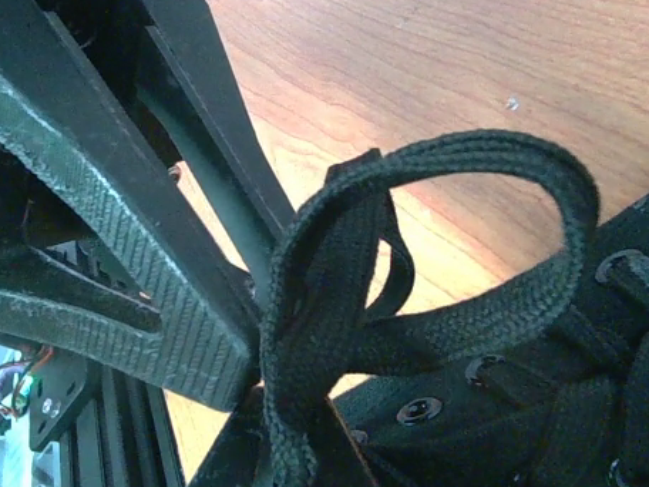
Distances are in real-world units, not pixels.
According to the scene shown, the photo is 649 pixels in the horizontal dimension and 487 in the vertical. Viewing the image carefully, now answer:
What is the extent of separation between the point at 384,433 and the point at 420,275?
0.091 m

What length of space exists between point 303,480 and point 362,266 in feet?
0.089

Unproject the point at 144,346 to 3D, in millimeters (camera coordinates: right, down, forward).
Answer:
(-28, 16, 85)

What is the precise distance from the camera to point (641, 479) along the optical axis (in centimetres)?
9.9

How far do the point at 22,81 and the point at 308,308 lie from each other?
0.051 metres

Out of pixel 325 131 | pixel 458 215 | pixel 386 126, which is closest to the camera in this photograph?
pixel 458 215

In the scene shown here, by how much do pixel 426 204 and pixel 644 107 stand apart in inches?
2.97

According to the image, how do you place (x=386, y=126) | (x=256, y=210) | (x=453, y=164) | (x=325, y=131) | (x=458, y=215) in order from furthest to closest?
(x=325, y=131) > (x=386, y=126) > (x=458, y=215) > (x=256, y=210) > (x=453, y=164)

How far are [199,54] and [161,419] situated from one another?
224 mm

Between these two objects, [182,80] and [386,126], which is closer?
[182,80]

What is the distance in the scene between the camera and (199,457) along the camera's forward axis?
0.793ft

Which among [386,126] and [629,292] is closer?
[629,292]

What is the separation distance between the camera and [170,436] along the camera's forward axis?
271 mm

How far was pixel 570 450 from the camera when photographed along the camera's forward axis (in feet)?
0.341

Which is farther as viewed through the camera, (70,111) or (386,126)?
(386,126)

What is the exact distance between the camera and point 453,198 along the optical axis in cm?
20.6

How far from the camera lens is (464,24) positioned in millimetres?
239

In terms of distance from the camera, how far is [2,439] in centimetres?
39.6

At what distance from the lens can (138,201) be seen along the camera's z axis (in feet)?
0.252

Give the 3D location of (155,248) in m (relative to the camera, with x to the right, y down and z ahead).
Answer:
(-0.024, 0.001, 0.076)

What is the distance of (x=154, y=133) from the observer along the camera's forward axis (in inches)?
4.75

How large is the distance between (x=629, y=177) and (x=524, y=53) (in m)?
0.070

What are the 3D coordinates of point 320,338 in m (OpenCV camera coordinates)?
(-0.001, 0.012, 0.074)
